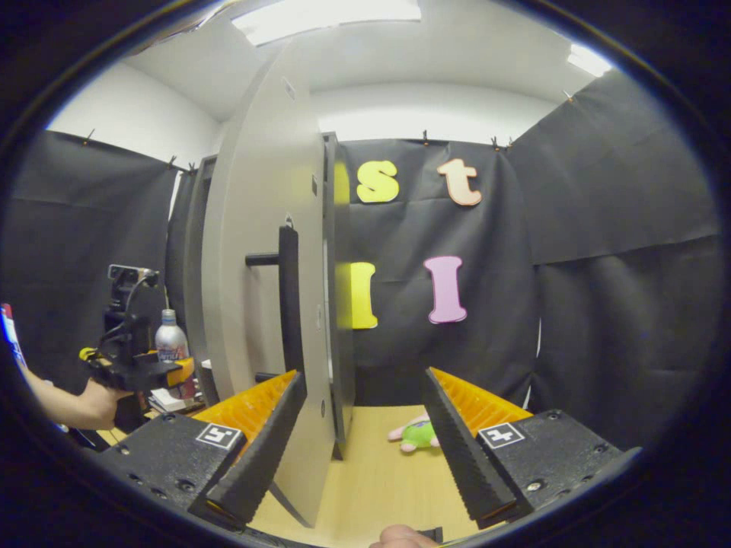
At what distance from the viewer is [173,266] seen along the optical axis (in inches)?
40.51

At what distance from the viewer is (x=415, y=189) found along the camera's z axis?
1.065 m

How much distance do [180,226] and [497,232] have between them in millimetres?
1640

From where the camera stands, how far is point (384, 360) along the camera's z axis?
3.112ft

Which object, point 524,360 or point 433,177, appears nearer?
point 524,360

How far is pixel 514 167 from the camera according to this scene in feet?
3.148

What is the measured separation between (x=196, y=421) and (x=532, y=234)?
1.210 m

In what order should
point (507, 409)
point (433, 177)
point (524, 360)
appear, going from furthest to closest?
1. point (433, 177)
2. point (524, 360)
3. point (507, 409)

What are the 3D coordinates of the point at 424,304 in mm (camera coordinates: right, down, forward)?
(244, 143, 977)

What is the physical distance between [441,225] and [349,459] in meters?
1.052

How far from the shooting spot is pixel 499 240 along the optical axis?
96.7cm

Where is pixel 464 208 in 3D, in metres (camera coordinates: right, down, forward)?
(0.451, -0.339, 1.016)

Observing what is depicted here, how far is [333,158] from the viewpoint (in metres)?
0.506

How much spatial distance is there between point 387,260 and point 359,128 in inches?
37.32

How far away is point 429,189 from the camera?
1056 millimetres

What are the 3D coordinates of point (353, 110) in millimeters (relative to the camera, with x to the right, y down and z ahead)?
(-69, -1217, 1259)

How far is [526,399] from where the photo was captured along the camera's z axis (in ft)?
2.766

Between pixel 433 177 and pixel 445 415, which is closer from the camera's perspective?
pixel 445 415

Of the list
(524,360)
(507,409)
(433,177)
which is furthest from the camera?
(433,177)

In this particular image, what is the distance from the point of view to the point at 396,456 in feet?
1.621

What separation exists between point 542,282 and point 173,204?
201.4cm

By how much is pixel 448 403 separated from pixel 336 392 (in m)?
0.425
